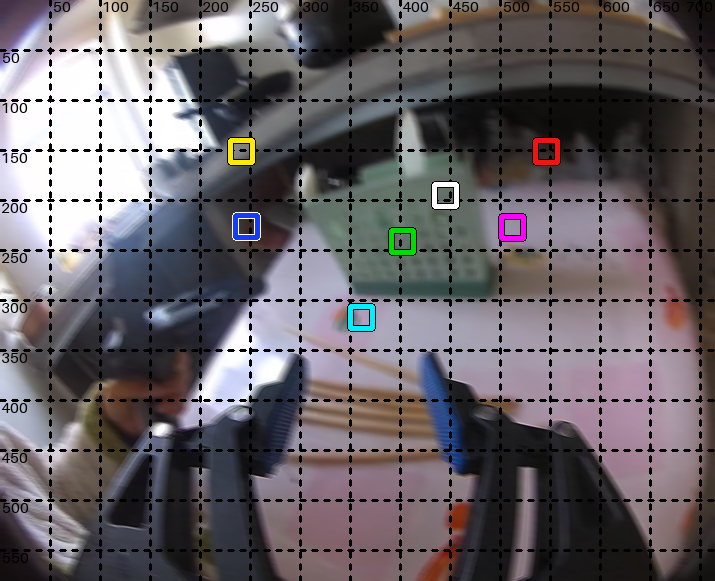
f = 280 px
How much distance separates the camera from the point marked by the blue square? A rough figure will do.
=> 99 cm
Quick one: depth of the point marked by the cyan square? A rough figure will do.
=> 34 cm
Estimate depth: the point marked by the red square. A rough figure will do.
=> 39 cm
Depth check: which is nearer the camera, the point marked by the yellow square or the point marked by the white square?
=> the point marked by the white square
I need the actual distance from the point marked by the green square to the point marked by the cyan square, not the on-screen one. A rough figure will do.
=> 12 cm
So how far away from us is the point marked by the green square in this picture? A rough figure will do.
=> 26 cm
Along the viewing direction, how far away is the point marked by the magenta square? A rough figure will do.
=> 34 cm
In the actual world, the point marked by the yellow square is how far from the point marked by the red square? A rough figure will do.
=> 67 cm
